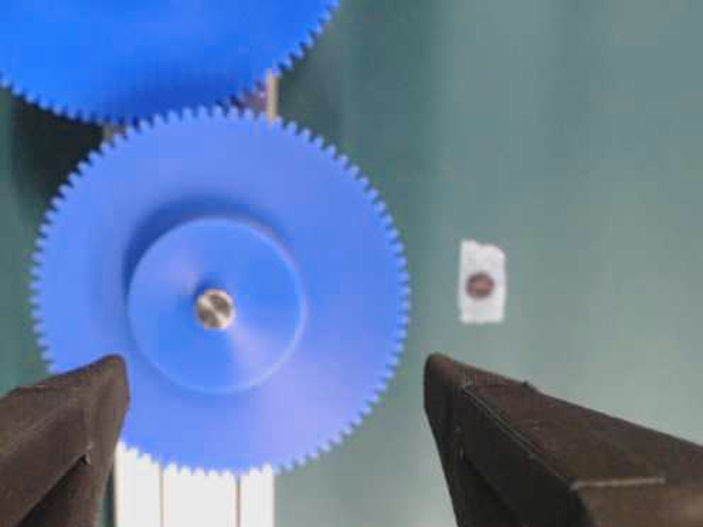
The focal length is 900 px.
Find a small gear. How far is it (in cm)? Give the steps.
Location: (218, 251)
Opposite edges: (91, 159), (359, 422)
Span in the image = sqrt((359 - 91)^2 + (422 - 159)^2) = 375 px
True span ≈ 12.3 cm
Depth = focal length * true span / span in the image = 900 * 12.3 / 375 = 29.5 cm
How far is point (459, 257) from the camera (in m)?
0.361
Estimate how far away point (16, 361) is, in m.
0.370
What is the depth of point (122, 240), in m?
0.293
